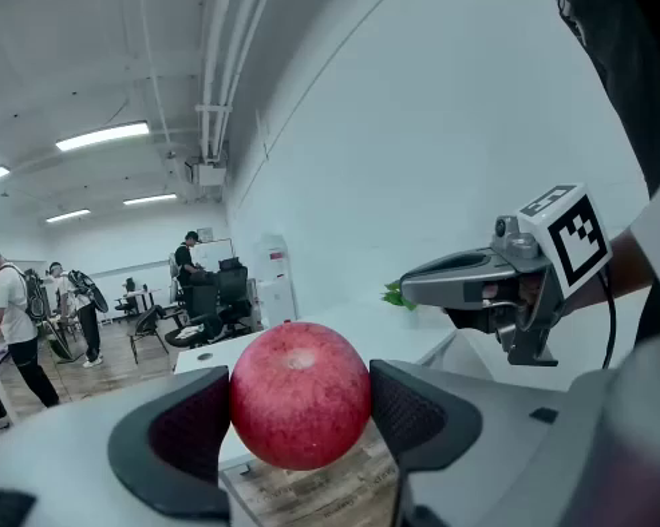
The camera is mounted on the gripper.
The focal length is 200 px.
- Is the camera closer to the spot at (407, 351) than to the apple? (Y/N)
- N
